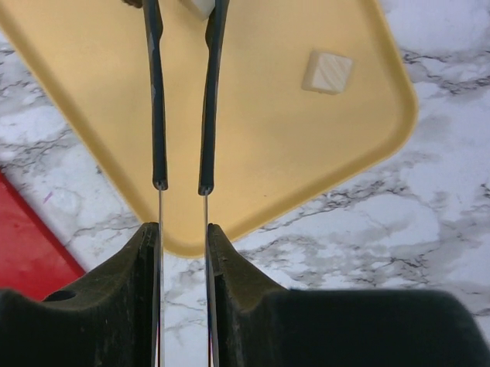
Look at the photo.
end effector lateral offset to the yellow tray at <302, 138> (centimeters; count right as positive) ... 9
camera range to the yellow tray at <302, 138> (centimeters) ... 26
